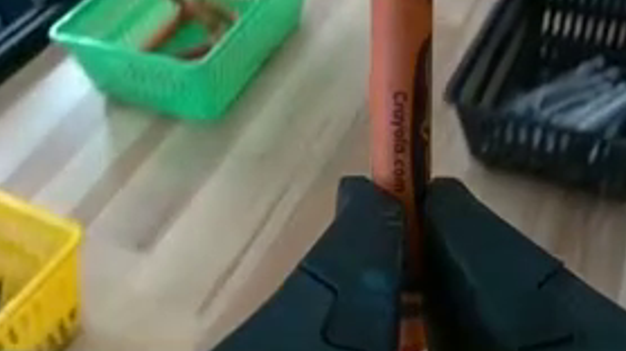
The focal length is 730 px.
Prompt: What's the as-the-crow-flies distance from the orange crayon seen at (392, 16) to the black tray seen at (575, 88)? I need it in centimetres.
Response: 35.9 centimetres

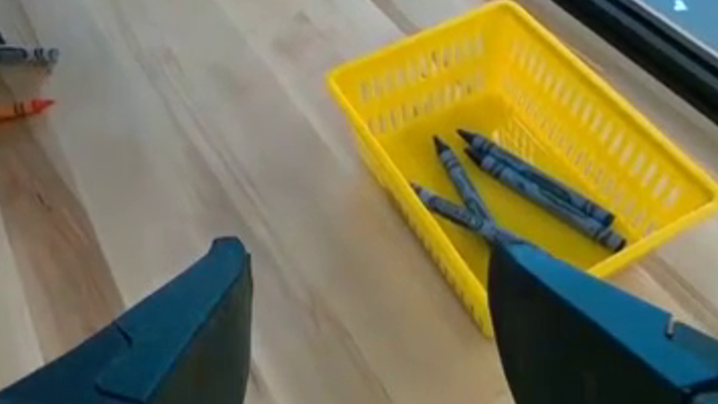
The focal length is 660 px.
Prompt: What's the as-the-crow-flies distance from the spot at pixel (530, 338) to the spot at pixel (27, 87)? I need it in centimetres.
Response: 41.4 centimetres

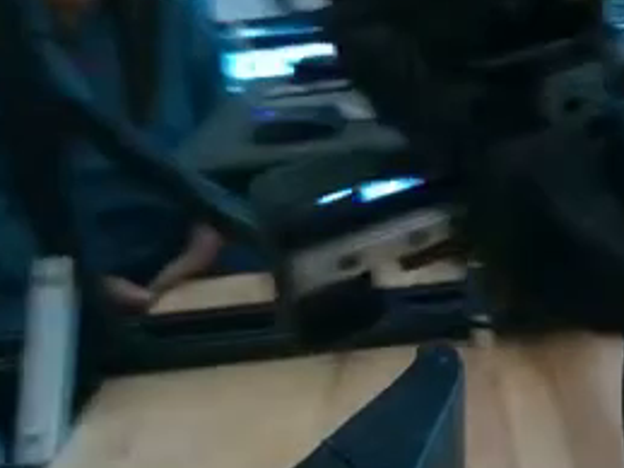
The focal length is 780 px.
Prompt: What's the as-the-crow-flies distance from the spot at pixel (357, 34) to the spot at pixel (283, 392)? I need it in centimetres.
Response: 38.1 centimetres

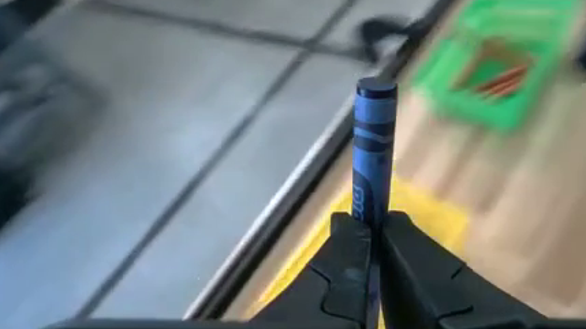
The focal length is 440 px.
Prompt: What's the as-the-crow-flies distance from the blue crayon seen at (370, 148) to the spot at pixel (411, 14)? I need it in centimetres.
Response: 218.5 centimetres

